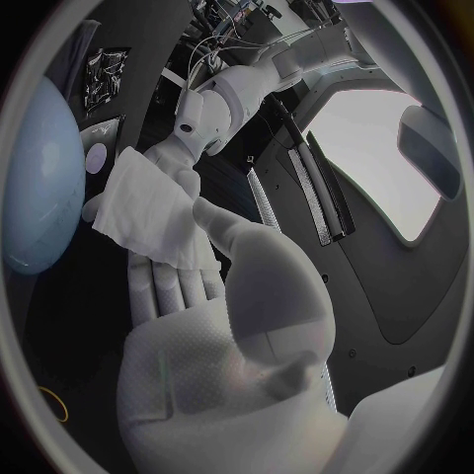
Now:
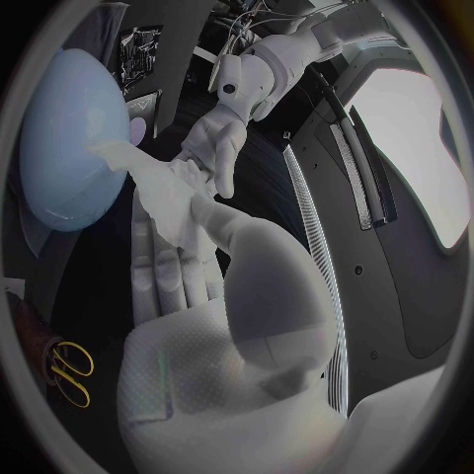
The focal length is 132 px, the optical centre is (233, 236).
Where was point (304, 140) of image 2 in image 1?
[266, 163]
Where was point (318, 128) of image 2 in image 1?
[279, 152]
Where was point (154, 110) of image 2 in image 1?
[116, 135]
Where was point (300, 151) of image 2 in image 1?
[263, 174]
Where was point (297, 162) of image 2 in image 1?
[261, 184]
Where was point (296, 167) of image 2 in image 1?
[260, 189]
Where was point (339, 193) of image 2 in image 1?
[300, 210]
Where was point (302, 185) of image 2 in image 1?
[266, 205]
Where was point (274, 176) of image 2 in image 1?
[237, 199]
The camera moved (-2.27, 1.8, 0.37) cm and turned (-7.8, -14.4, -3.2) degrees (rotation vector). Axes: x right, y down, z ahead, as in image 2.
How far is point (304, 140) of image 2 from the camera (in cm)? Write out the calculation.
Same point in image 1: (266, 163)
Lens distortion: too large to triangulate
Estimated depth ≈ 197.1 cm
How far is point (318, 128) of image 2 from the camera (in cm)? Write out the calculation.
Same point in image 1: (279, 152)
Lens distortion: too large to triangulate
Estimated depth ≈ 166.9 cm
